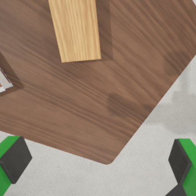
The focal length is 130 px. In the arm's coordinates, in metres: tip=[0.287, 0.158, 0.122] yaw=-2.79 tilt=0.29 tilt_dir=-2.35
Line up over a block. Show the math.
Block: at (75, 29)
Spot straight below the gripper: (87, 88)
Offset right in the picture: about -0.011 m
Offset up in the picture: about 0.088 m
Picture right, in the arm's axes = (cos(yaw), sin(yaw)) = (cos(-2.79), sin(-2.79)) = (-0.939, -0.344)
Picture up, in the arm's axes = (-sin(yaw), cos(yaw)) = (0.344, -0.939)
Move = offset right * picture right + offset up * picture up = -0.011 * (-0.939, -0.344) + 0.088 * (0.344, -0.939) = (0.041, -0.079) m
Target = tip + move = (0.287, 0.158) + (0.041, -0.079) = (0.328, 0.079) m
Distance to move = sqrt(0.041^2 + (-0.079)^2) = 0.089 m
Lined up to begin with (within 0.02 m)? 0.089 >= 0.02, so no
